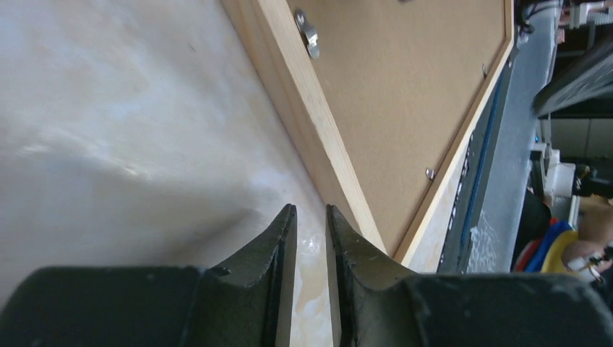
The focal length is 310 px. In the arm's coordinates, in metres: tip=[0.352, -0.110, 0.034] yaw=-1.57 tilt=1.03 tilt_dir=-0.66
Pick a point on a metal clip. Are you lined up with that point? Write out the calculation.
Metal clip: pixel (307, 29)
Spot straight below the gripper: (281, 206)
Error right in the image: about 0.010 m
Error up in the image: about 0.089 m
Image right, in the arm's axes = (cos(yaw), sin(yaw)) = (cos(-1.57), sin(-1.57)) = (0.001, -1.000)
Image up, in the arm's axes = (-sin(yaw), cos(yaw)) = (1.000, 0.001)
Move = error right * image right + error up * image up = 0.010 * (0.001, -1.000) + 0.089 * (1.000, 0.001) = (0.089, -0.010) m
Target = tip + move = (0.352, -0.110) + (0.089, -0.010) = (0.441, -0.120) m
Length of the move = sqrt(0.089^2 + (-0.010)^2) = 0.090 m
Lined up (within 0.02 m)? 0.090 >= 0.02, so no
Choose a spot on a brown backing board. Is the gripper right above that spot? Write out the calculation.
Brown backing board: pixel (395, 72)
Spot straight below the gripper: (281, 206)
Error right in the image: about 0.111 m
Error up in the image: about 0.083 m
Image right, in the arm's axes = (cos(yaw), sin(yaw)) = (cos(-1.57), sin(-1.57)) = (0.001, -1.000)
Image up, in the arm's axes = (-sin(yaw), cos(yaw)) = (1.000, 0.001)
Move = error right * image right + error up * image up = 0.111 * (0.001, -1.000) + 0.083 * (1.000, 0.001) = (0.083, -0.111) m
Target = tip + move = (0.352, -0.110) + (0.083, -0.111) = (0.435, -0.221) m
Length of the move = sqrt(0.083^2 + (-0.111)^2) = 0.139 m
Lined up (within 0.02 m)? 0.139 >= 0.02, so no
